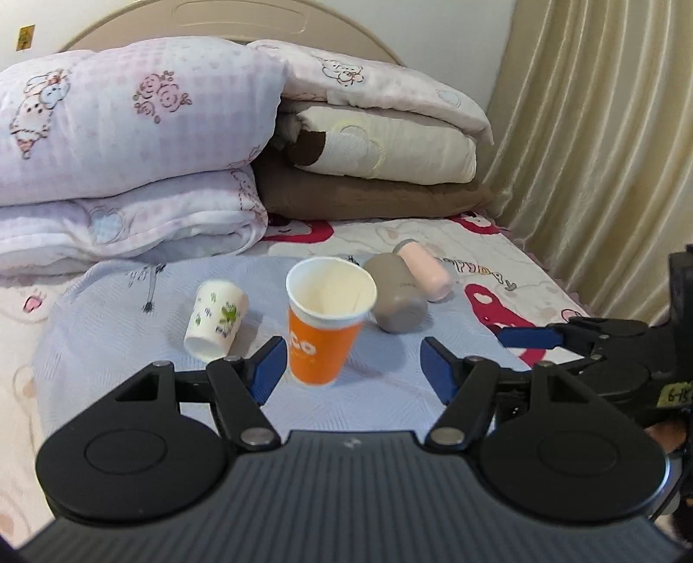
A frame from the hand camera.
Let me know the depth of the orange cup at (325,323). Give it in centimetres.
26.8 centimetres.
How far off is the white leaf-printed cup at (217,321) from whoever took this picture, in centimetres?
33.0 centimetres.
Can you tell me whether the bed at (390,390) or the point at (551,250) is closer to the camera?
The bed at (390,390).
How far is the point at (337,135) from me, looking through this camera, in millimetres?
584 millimetres.
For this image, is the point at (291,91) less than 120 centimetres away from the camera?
Yes.
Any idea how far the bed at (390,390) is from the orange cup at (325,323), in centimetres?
15.6 centimetres.
